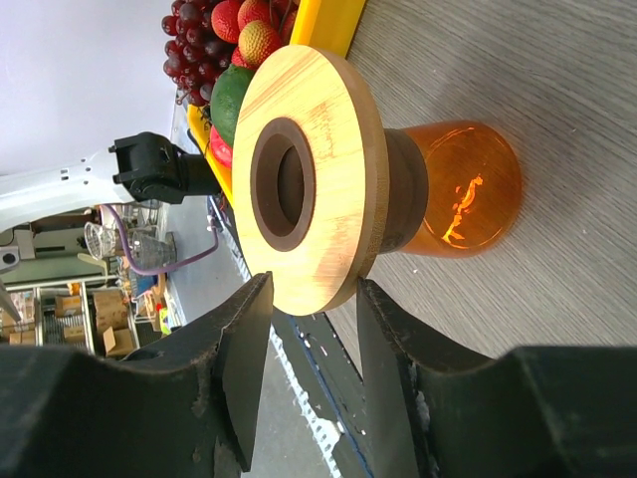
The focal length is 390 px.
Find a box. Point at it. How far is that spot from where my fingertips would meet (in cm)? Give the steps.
Where the fingertips would meet: pixel (312, 285), depth ≈ 14.9 cm
Box: pixel (117, 341), depth ≈ 382.7 cm
Ahead = object depth - fingertip depth = 382.7 - 14.9 = 367.8 cm
Right of the fingertips ≈ -199.6 cm
Down from the fingertips ≈ 99.5 cm
Distance = √(ahead² + right² + down²) = √(367.8² + (-199.6)² + 99.5²) = 430.1 cm
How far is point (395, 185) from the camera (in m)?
0.18
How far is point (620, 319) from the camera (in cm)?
19.3
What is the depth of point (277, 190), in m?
0.20
